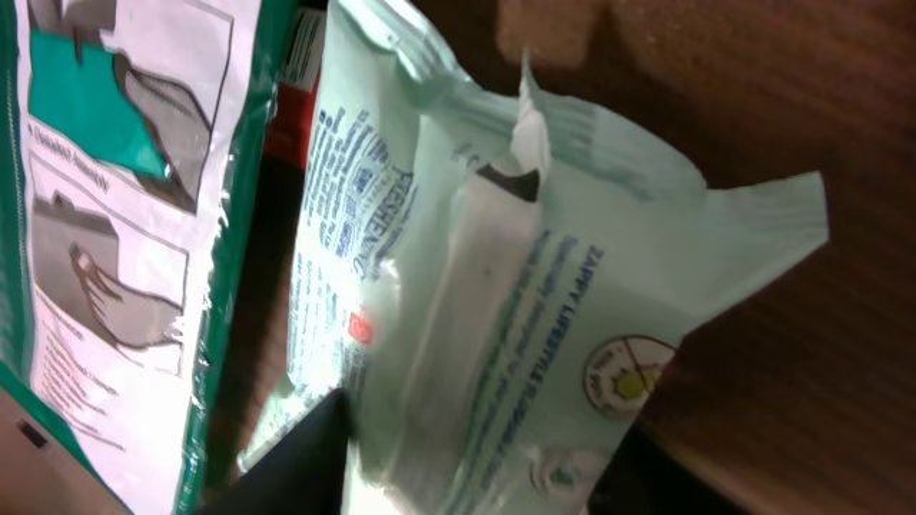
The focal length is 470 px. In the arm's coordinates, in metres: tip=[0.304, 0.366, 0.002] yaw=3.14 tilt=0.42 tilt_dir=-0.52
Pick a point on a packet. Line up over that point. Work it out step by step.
Packet: at (138, 77)
Where the gripper would land: (452, 425)
Gap right in the image ≈ -0.058 m
Gap up in the image ≈ 0.068 m
Image right, in the arm's axes = (cos(yaw), sin(yaw)) = (cos(3.14), sin(3.14)) = (-1.000, 0.002)
Image up, in the arm's axes = (-sin(yaw), cos(yaw)) = (-0.002, -1.000)
Move = gap right × image right + gap up × image up = -0.058 × (-1.000, 0.002) + 0.068 × (-0.002, -1.000) = (0.058, -0.068) m
New position = tip + move = (0.304, 0.366) + (0.058, -0.068) = (0.362, 0.298) m
Length of the move = √(0.058² + (-0.068)²) = 0.089 m
Lined up before the move (within 0.02 m)? 0.089 ≥ 0.02, so no
